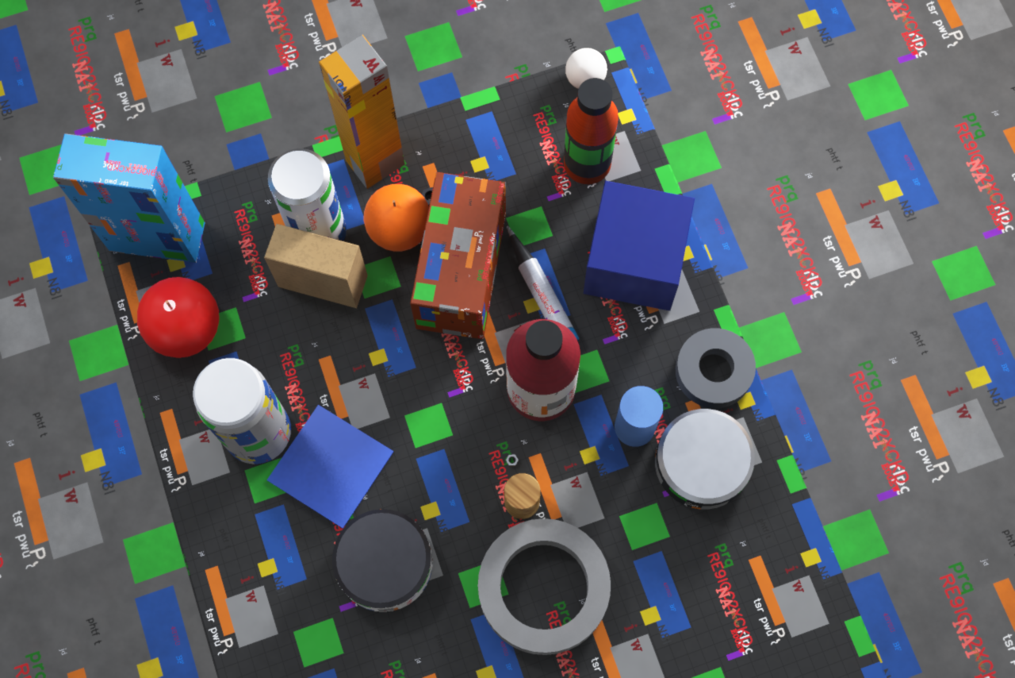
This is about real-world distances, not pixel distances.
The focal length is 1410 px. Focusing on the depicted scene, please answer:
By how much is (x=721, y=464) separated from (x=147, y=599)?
3.646ft

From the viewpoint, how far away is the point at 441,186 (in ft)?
4.156

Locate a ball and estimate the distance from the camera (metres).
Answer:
[585, 67], 1.341 metres

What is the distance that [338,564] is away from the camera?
3.953ft

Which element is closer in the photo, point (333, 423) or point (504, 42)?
point (333, 423)

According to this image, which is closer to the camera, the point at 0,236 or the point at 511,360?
the point at 511,360

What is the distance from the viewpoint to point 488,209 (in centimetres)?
126.0

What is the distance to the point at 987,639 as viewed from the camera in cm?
201.6

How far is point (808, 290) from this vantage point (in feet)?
7.138

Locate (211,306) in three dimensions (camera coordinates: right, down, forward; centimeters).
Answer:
(-26.5, -2.9, 126.2)

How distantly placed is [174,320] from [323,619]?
293mm

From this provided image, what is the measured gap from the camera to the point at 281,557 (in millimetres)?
1242

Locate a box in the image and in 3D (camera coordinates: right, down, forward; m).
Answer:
(316, 265), at (-0.168, -0.065, 1.240)

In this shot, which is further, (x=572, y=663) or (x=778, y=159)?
(x=778, y=159)

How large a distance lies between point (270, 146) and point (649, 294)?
113.5 cm

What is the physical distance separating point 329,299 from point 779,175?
1.123 metres

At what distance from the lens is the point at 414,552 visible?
1.207 meters

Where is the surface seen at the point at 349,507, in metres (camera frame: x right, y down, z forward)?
(-0.141, 0.150, 1.253)

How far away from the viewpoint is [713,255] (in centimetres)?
219.4
